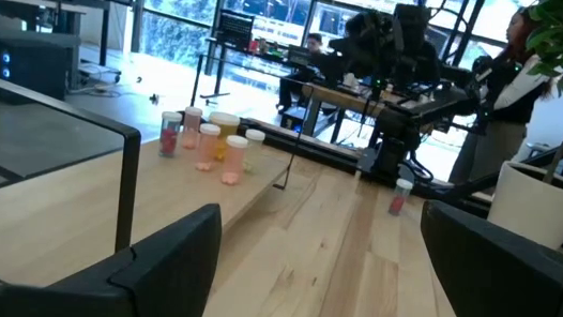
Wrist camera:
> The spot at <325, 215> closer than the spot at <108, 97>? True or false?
True
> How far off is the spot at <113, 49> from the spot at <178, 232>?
approx 4.53 m
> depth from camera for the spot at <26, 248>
0.27 m from the camera.
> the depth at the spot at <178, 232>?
Estimated at 0.08 m.
